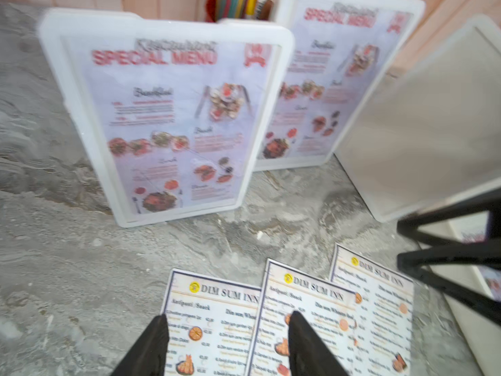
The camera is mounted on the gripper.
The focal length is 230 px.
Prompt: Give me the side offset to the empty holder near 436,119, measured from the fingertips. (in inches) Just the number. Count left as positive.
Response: -10.8

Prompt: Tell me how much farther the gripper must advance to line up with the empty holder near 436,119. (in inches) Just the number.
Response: 9.6

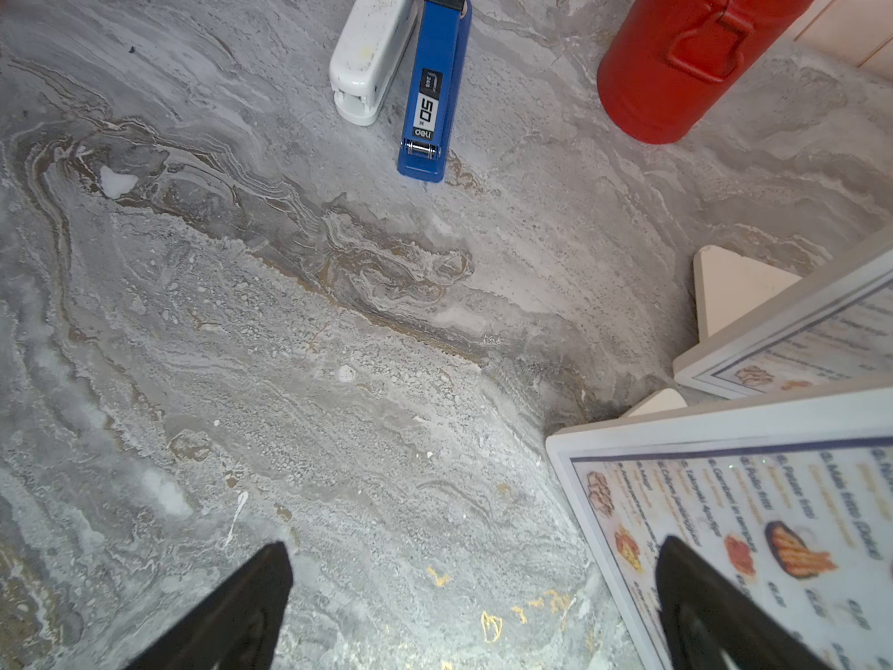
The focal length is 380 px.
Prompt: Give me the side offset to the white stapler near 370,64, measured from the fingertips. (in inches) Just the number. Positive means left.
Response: 2.4

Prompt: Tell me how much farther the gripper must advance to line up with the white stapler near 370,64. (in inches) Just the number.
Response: 8.5

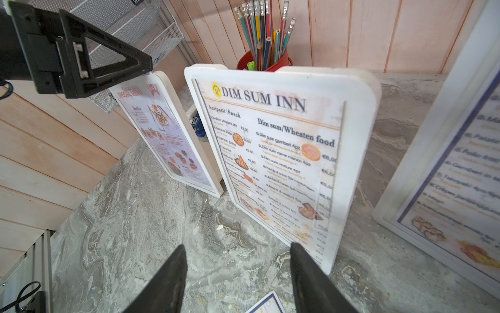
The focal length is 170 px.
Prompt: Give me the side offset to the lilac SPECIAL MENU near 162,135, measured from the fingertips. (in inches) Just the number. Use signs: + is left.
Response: 5.4

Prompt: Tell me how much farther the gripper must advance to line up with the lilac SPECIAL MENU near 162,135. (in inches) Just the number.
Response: 8.6

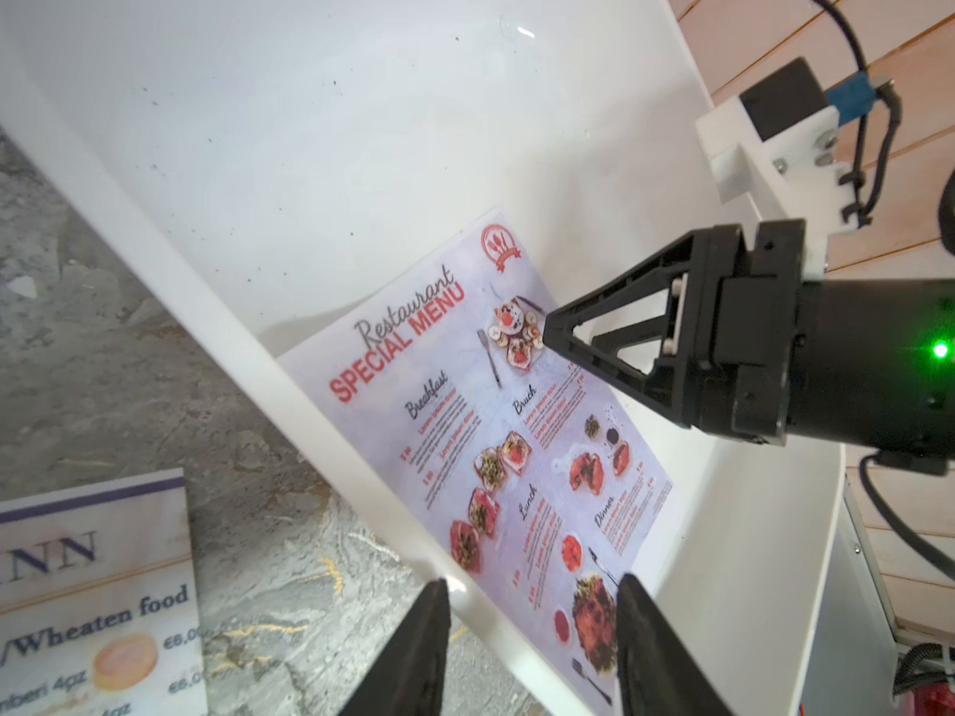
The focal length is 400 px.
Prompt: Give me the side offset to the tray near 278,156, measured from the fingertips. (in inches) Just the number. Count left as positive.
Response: 3.6

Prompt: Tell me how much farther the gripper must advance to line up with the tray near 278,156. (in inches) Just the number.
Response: 4.0

